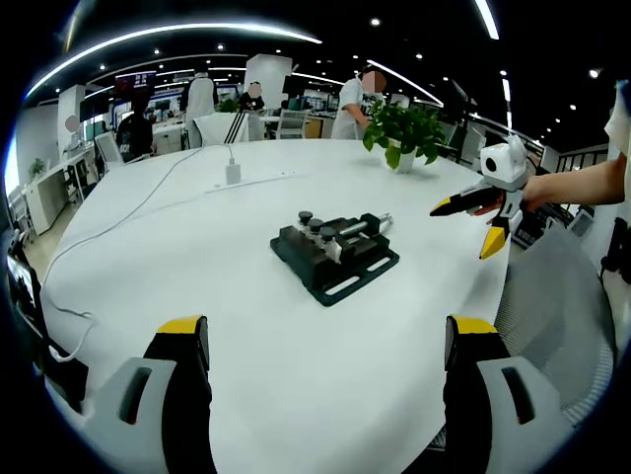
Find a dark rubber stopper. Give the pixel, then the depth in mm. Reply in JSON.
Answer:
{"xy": [317, 223], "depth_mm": 249}

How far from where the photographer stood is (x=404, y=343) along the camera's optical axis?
7.33 inches

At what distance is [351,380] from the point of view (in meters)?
0.15

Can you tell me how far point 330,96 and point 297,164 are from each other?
591.7 centimetres

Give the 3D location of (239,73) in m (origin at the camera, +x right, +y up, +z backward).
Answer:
(-2.432, 4.502, -4.414)

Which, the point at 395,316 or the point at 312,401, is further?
the point at 395,316

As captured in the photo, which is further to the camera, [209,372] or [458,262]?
[458,262]

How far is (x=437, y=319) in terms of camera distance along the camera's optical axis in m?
0.21

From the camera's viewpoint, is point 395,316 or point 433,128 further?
point 433,128

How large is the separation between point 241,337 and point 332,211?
29.9 centimetres

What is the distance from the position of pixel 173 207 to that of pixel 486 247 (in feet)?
1.79

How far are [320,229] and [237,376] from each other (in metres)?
0.18

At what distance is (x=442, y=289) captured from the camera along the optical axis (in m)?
0.26

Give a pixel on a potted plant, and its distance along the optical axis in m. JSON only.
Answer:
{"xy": [399, 129], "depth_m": 0.690}

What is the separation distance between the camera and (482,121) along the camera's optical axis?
396.1 centimetres

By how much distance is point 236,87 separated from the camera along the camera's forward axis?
4.35 metres

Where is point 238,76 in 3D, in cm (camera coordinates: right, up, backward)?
(-246.6, 442.7, -446.5)

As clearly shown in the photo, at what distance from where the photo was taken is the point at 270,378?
0.469 feet

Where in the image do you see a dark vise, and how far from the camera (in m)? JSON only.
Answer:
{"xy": [317, 265], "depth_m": 0.219}

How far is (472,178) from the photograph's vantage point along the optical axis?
3.770 ft
